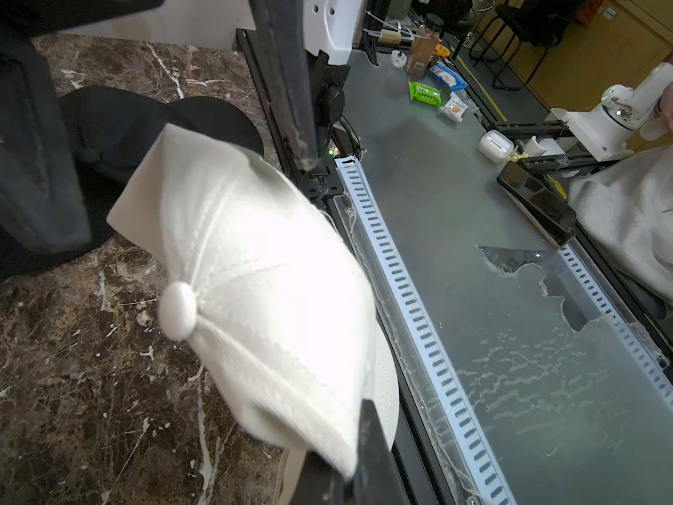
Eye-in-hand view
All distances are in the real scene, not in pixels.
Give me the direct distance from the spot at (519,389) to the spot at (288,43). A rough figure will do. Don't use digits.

four hundred forty-two millimetres

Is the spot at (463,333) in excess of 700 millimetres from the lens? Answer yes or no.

no

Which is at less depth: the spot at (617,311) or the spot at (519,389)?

the spot at (519,389)

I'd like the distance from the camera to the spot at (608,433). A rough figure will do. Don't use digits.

three hundred sixty-nine millimetres

